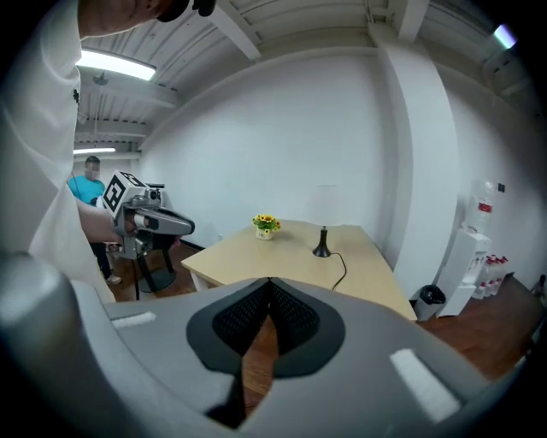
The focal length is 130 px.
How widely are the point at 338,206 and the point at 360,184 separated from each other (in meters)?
0.690

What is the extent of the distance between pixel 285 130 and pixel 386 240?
4.641 feet

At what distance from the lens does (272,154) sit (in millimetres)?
1205

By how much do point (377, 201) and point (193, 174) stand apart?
2.260 meters

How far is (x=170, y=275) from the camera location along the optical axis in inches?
50.02

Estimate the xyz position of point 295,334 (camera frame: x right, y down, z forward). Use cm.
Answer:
(1.4, 7.8, 6.5)

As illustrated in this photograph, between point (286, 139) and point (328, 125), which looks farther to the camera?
point (286, 139)

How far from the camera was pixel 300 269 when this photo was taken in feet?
1.733

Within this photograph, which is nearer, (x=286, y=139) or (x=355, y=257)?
(x=355, y=257)

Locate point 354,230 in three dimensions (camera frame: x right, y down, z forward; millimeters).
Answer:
(654, 126, 943)

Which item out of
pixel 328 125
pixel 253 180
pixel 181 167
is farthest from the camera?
pixel 181 167

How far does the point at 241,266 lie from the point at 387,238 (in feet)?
4.127

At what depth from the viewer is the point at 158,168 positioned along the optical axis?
210.3 centimetres

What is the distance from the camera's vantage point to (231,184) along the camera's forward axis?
145.7 cm

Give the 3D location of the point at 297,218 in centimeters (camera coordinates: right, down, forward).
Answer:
(23.7, 3.4, 124.5)

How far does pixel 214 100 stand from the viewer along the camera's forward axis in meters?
1.299

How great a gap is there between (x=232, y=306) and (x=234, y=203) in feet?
4.942

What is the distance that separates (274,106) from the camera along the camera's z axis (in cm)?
107.9

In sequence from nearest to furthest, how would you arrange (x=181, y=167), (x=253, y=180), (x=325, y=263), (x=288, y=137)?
(x=325, y=263) < (x=288, y=137) < (x=253, y=180) < (x=181, y=167)

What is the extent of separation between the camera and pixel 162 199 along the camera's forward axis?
221.3cm

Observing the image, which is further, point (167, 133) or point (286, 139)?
point (167, 133)

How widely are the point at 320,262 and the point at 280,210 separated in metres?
0.787

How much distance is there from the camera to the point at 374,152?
2.853 feet
